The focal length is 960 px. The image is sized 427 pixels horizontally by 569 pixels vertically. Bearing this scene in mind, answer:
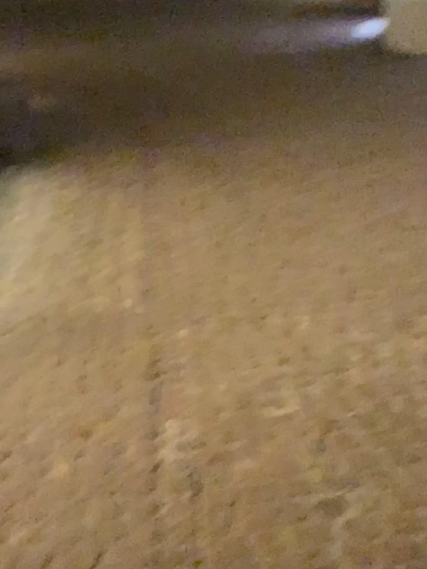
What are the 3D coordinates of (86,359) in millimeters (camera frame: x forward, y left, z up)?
(3239, 422, -251)

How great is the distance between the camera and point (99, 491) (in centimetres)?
248

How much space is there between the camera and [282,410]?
2.86 m

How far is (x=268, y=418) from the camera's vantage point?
2.81m

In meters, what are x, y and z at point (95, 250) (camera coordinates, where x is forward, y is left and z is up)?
(4.28, 0.52, 0.15)

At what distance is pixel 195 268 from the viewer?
404 cm

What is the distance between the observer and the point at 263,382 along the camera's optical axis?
3036 millimetres

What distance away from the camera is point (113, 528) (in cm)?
232

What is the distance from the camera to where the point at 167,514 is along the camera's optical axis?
237cm

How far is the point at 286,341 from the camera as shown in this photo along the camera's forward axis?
3319mm

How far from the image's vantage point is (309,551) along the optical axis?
2.19m
